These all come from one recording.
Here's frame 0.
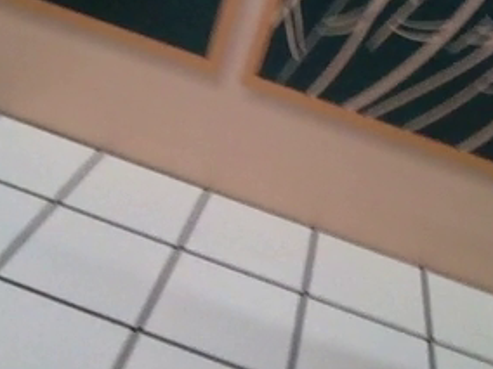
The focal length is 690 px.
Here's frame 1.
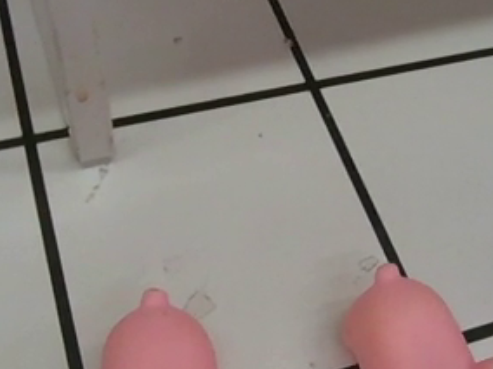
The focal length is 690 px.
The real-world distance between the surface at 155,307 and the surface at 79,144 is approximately 2.4 in.
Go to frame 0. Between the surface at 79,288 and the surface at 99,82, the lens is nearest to the surface at 79,288.
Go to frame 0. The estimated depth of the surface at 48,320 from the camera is 16.1 in.
